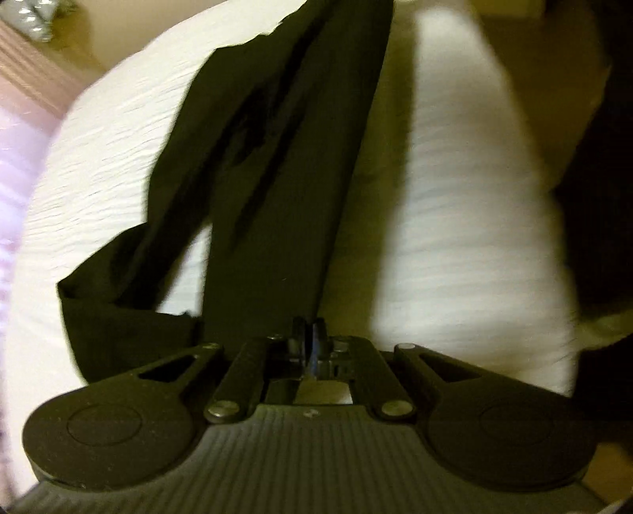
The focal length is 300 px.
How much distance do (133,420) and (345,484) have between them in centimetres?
4.7

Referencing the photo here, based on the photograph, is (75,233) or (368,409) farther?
(75,233)

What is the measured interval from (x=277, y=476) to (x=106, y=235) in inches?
18.87

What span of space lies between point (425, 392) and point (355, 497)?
40mm

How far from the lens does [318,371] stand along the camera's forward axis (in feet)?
0.35

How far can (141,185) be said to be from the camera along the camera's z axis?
1.275ft

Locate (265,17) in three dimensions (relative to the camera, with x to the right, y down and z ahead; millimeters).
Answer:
(-96, -481, 436)

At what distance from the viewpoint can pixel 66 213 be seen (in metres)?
0.49

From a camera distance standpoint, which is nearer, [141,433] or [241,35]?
[141,433]

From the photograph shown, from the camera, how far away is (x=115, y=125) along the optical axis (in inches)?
20.09

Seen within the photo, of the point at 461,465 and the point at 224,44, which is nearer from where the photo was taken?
the point at 461,465

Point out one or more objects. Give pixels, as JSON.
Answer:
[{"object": "white striped bed", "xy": [455, 237]}]

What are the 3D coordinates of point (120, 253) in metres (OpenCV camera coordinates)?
(-0.247, -0.008, 0.321)

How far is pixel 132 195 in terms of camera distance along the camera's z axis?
1.282ft

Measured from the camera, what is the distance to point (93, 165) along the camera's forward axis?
1.616 feet

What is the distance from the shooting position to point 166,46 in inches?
22.30

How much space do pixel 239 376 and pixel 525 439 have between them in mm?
76

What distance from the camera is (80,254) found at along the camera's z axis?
0.41m
